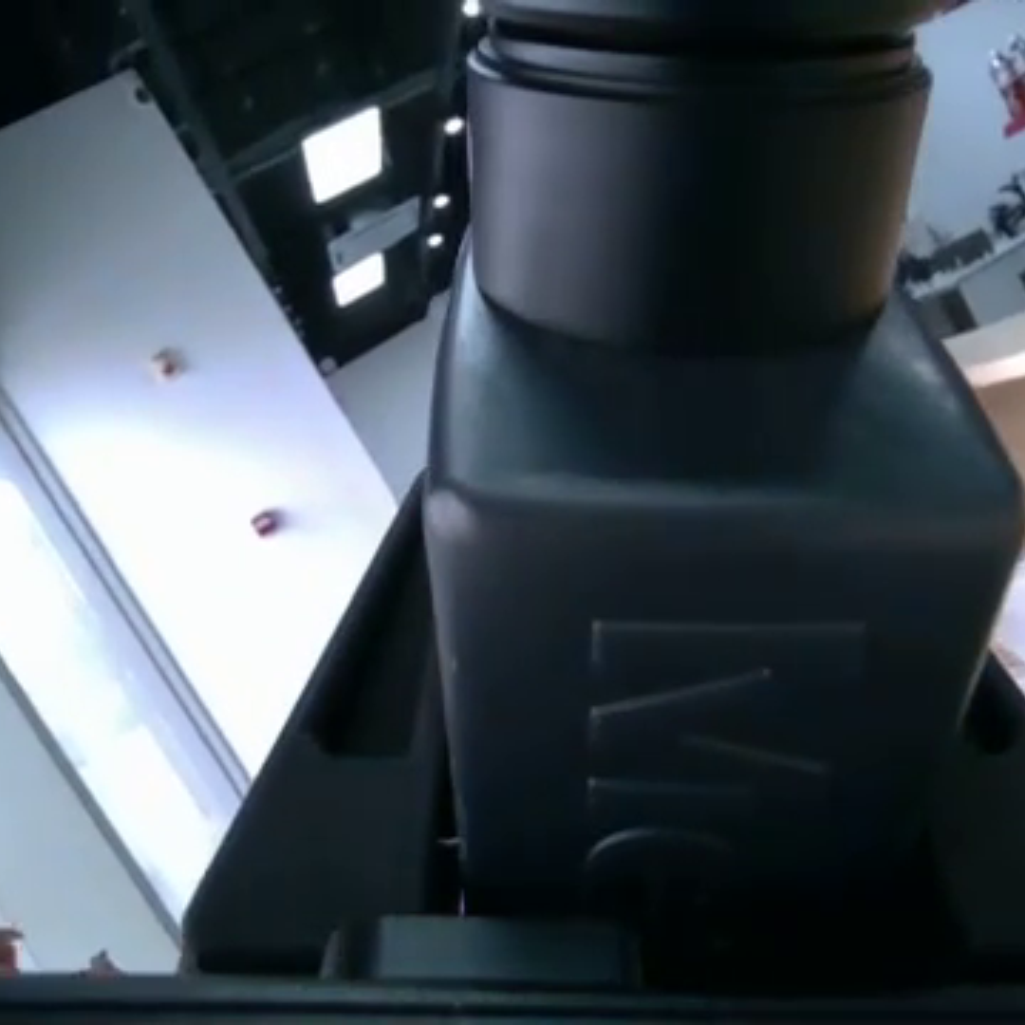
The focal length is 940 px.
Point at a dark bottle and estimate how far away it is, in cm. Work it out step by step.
Location: (704, 701)
Edges: (431, 460), (1009, 464)
Apparent size = √((1009 − 431)² + (464 − 460)²) = 578 px
Real size ≈ 3.6 cm
Depth = focal length × real size / apparent size = 940 × 3.6 / 578 = 5.9 cm
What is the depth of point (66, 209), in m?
3.144
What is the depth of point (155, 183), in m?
3.223
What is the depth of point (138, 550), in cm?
310.5
